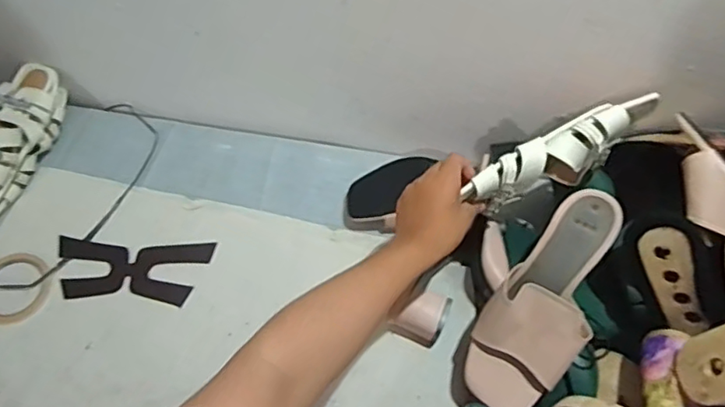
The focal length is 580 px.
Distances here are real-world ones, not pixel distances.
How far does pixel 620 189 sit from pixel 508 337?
23.7cm

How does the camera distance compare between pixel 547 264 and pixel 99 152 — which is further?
pixel 99 152

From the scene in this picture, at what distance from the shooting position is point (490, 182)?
0.604 metres

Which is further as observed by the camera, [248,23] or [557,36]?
[248,23]

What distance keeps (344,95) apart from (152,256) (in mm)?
349

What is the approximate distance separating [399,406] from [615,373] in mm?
232

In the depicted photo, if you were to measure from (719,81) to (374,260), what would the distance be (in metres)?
0.424

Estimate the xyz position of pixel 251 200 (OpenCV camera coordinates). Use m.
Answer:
(-0.159, -0.004, 0.816)

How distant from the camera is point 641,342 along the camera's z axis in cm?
60.2

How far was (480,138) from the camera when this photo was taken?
31.31 inches

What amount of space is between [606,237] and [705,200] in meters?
0.088

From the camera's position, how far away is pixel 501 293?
610mm

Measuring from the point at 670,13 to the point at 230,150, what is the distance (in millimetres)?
573

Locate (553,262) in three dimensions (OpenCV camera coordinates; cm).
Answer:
(19.1, 6.0, 60.1)

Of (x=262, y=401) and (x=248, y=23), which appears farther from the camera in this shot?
(x=248, y=23)

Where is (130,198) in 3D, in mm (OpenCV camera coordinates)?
(-331, -8, 801)

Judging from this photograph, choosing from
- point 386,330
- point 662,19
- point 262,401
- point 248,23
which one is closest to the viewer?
point 262,401

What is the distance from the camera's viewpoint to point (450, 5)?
2.128 feet

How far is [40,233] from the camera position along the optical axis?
2.459 feet

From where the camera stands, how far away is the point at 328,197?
0.837m

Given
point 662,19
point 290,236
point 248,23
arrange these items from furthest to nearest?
1. point 248,23
2. point 290,236
3. point 662,19

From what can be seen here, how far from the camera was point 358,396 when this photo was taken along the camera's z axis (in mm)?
654

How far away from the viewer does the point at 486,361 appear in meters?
0.620
